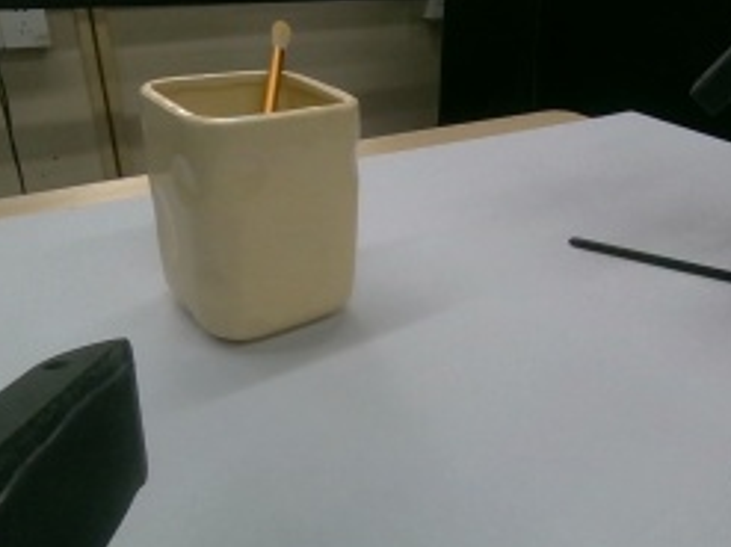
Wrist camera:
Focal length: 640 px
the cream square cup breadth = 95 mm
the cream square cup estimated length = 137 mm
depth to the cream square cup = 265 mm
